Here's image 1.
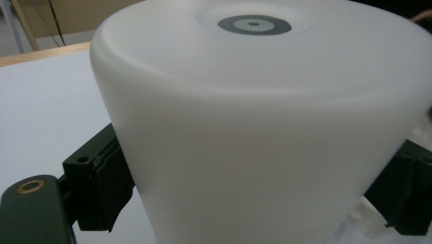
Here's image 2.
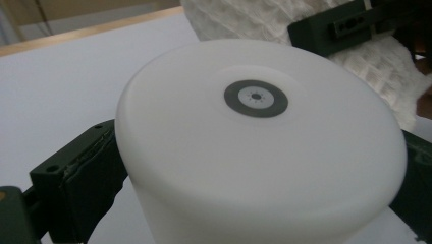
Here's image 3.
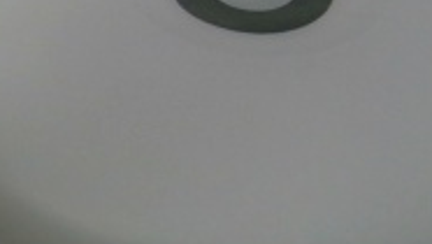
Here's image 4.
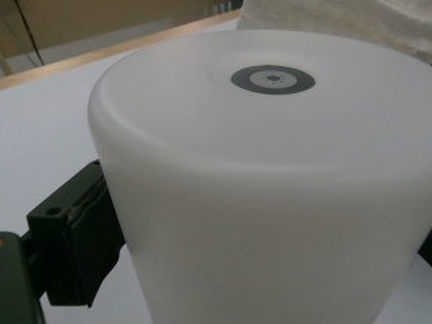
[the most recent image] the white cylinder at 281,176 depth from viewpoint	4.1 cm
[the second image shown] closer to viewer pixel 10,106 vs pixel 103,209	Pixel 103,209
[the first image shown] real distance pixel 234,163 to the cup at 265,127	1.0 cm
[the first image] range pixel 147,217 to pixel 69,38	156.0 cm
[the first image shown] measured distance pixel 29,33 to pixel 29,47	9.5 cm
